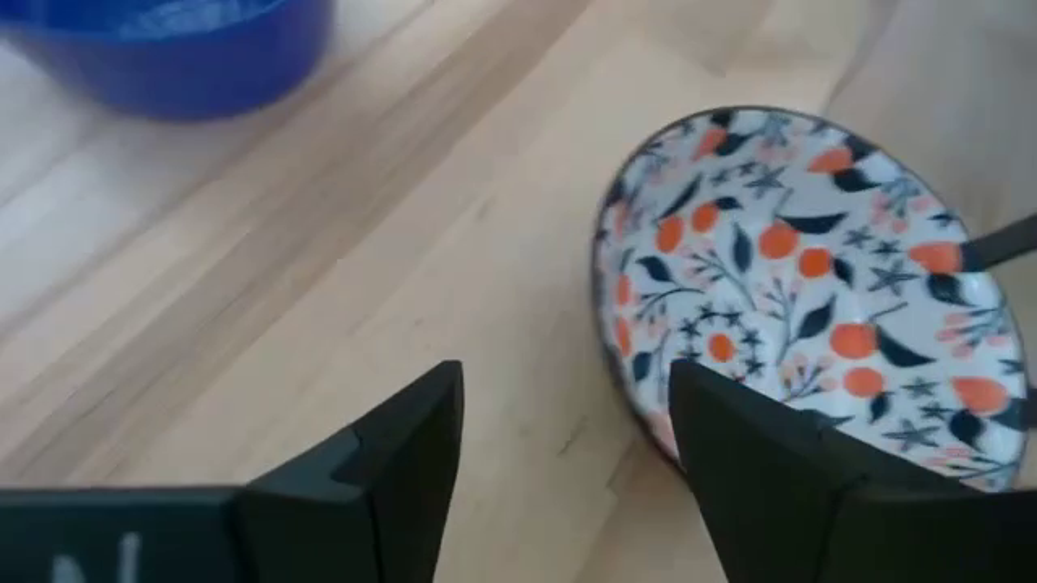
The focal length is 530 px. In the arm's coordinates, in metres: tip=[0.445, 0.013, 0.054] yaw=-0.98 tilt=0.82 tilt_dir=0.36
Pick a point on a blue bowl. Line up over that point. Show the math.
Blue bowl: at (182, 59)
Where the gripper would land: (513, 438)
Offset right in the image ~ -0.102 m
Offset up in the image ~ 0.087 m
Image right, in the arm's axes = (cos(yaw), sin(yaw)) = (cos(-0.98), sin(-0.98)) = (0.557, -0.830)
Image up, in the arm's axes = (-sin(yaw), cos(yaw)) = (0.830, 0.557)
Move = offset right * image right + offset up * image up = -0.102 * (0.557, -0.830) + 0.087 * (0.830, 0.557) = (0.015, 0.133) m
New position = tip + move = (0.445, 0.013) + (0.015, 0.133) = (0.460, 0.146) m
Length of the move = sqrt(0.015**2 + 0.133**2) = 0.134 m
Lined up before moving (within 0.02 m)? 0.134 >= 0.02, so no
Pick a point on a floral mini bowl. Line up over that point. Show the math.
Floral mini bowl: at (783, 276)
Where the gripper would land: (513, 438)
Offset right in the image ~ 0.089 m
Offset up in the image ~ 0.054 m
Image right, in the arm's axes = (cos(yaw), sin(yaw)) = (cos(-0.98), sin(-0.98)) = (0.557, -0.830)
Image up, in the arm's axes = (-sin(yaw), cos(yaw)) = (0.830, 0.557)
Move = offset right * image right + offset up * image up = 0.089 * (0.557, -0.830) + 0.054 * (0.830, 0.557) = (0.094, -0.044) m
New position = tip + move = (0.445, 0.013) + (0.094, -0.044) = (0.539, -0.031) m
Length of the move = sqrt(0.094**2 + (-0.044)**2) = 0.104 m
Lined up before moving (within 0.02 m)? 0.104 >= 0.02, so no
